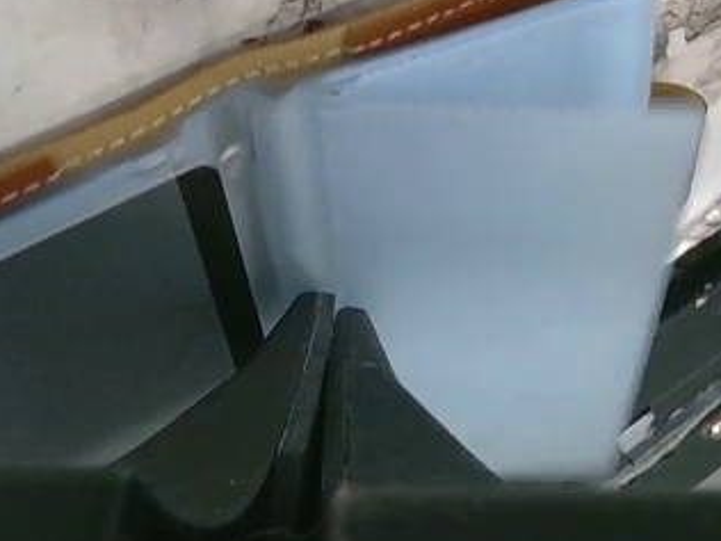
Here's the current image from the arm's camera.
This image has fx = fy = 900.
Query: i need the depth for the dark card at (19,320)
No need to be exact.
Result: 12 centimeters
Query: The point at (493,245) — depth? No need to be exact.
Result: 15 centimeters
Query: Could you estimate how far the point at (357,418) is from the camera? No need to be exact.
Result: 9 centimeters
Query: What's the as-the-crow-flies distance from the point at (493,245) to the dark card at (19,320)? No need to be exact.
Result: 8 centimeters
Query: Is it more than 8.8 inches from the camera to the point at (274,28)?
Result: no
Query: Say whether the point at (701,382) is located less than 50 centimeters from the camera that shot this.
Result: yes
